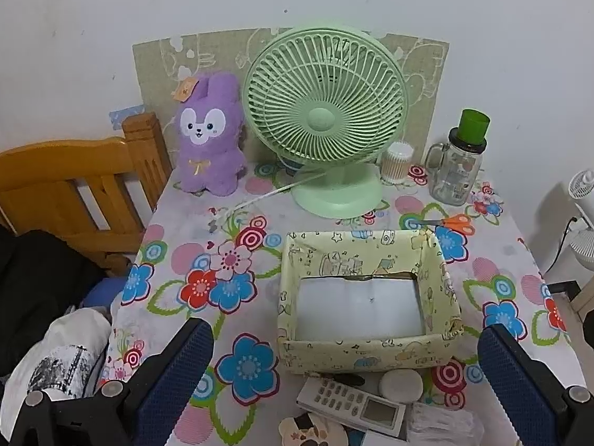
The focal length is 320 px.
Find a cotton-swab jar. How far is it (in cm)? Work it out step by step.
Pixel: (396, 162)
Endpoints: (390, 183), (400, 141)
Span in pixels = √((400 - 390)² + (183 - 141)²) = 43 px
Actual span ≈ 8.7 cm
Distance = focal length × actual span / span in pixels = 320 × 8.7 / 43 = 64.7 cm
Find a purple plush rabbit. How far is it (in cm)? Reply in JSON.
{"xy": [209, 136], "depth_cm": 50.8}
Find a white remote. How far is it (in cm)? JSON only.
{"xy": [350, 403], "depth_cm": 32.3}
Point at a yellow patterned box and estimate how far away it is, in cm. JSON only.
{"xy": [366, 351], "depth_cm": 30.9}
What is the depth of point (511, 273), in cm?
50.0
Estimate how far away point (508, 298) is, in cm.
46.4
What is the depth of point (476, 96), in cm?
59.5
